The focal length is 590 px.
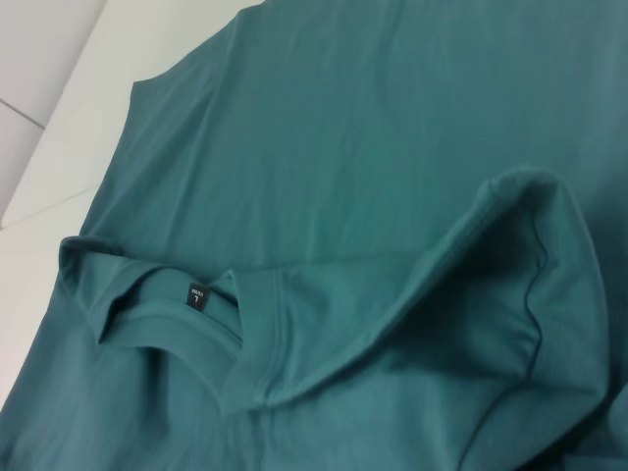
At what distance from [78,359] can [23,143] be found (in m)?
0.582

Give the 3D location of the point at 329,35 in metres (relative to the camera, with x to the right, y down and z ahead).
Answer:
(0.008, -0.155, 0.454)

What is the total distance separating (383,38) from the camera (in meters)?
0.398

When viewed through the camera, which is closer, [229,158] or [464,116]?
[464,116]

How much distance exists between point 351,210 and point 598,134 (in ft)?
0.438

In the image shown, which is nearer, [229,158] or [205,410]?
[205,410]

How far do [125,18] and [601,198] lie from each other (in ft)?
2.873

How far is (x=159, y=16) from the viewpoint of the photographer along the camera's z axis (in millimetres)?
808

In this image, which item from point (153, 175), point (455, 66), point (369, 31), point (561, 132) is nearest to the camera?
point (561, 132)

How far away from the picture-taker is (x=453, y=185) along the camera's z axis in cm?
29.5

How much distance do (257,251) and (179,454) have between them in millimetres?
129

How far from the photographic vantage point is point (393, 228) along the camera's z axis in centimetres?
31.0

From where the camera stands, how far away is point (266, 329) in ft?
1.095

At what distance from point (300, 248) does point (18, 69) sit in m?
0.779

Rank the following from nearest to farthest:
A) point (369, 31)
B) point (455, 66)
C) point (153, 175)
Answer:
point (455, 66)
point (369, 31)
point (153, 175)

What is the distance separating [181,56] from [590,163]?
52.2cm

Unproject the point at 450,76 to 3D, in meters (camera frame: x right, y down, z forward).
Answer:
(0.074, -0.091, 0.334)

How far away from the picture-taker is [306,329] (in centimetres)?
31.6

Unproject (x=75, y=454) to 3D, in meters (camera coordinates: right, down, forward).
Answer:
(-0.166, 0.146, 0.408)

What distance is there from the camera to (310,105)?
424 mm

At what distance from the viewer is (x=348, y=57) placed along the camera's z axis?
41.8cm

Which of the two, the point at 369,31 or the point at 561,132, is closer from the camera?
the point at 561,132

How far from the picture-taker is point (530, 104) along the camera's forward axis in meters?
0.288
